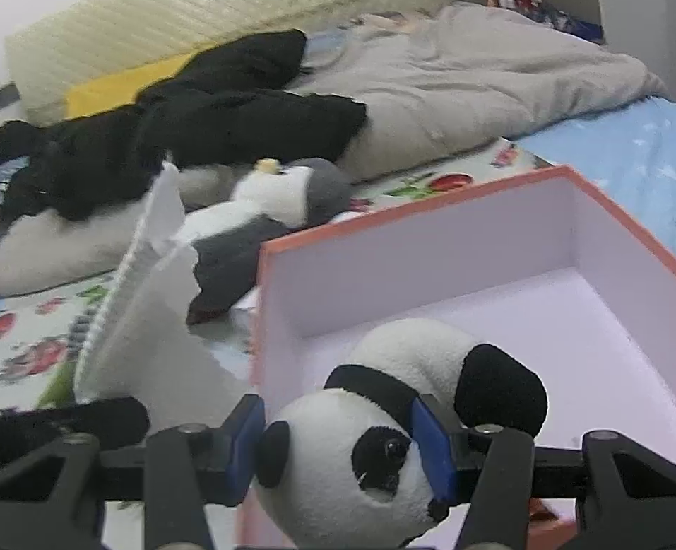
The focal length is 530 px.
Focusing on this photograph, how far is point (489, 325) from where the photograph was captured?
484mm

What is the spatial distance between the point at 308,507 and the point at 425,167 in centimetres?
73.0

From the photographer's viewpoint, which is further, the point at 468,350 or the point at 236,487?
the point at 468,350

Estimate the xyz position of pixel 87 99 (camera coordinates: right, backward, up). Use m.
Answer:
(-0.938, -1.738, 0.663)

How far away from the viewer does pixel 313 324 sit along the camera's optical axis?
0.53 m

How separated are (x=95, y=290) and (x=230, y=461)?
29.05 inches

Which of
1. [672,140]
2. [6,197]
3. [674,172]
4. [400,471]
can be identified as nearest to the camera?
[400,471]

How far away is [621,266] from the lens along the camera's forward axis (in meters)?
0.40

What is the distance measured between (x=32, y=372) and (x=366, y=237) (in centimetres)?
49.1

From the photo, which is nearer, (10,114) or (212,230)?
(212,230)

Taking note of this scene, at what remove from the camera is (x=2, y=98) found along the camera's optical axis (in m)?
1.86

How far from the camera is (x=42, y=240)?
33.82 inches

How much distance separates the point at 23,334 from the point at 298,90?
0.71 meters

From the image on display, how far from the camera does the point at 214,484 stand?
3.86 inches

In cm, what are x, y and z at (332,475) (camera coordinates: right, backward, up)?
(-0.1, -13.1, -5.3)

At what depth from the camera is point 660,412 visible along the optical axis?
34.0 centimetres

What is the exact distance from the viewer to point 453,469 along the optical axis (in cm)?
10.0

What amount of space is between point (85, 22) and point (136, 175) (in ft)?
4.53

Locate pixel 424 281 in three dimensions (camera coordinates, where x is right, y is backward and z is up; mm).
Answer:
(86, -520, -6)

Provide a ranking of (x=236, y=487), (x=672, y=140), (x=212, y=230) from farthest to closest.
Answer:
(x=672, y=140) → (x=212, y=230) → (x=236, y=487)

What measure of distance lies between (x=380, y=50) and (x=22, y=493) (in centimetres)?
120.0

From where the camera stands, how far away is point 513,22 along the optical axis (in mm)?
1165

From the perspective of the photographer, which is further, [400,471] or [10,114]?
[10,114]
